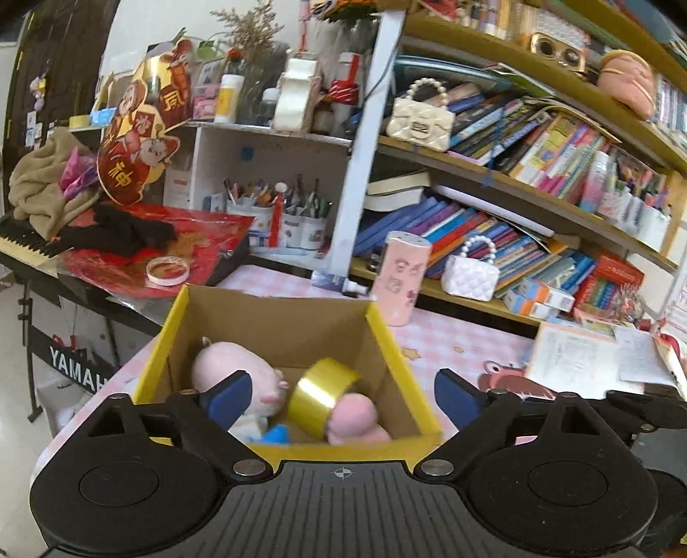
farther object (point (501, 233) | point (406, 115)):
point (501, 233)
measured depth of point (315, 218):
82.2 centimetres
point (327, 213) distance from viewpoint:
84.6 centimetres
point (96, 266) to point (322, 408) dist:
47.4 centimetres
point (96, 266) camera range:
44.3 centimetres
depth reading for point (282, 99):
49.5 centimetres
